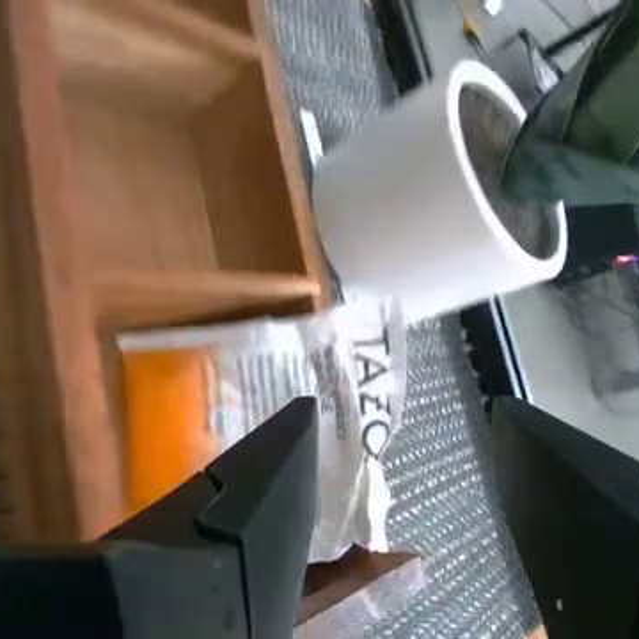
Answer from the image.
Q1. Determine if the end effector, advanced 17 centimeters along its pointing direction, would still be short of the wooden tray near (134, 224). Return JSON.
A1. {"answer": false}

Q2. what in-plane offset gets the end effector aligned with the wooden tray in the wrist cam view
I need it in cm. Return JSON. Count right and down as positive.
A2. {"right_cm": -7.9, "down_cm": -2.1}

